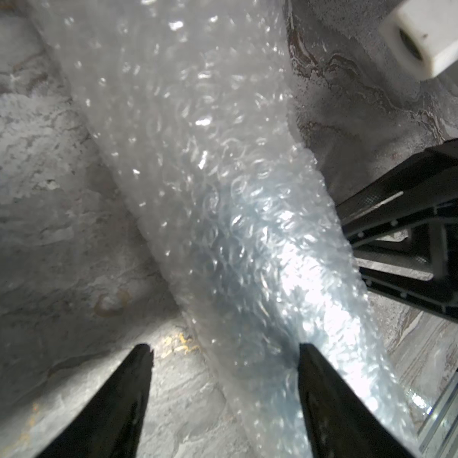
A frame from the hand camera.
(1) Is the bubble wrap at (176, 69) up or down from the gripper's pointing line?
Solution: up
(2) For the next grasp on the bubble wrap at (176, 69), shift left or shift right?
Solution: left
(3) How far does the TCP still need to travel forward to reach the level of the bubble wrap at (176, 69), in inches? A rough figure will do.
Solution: 1 inch
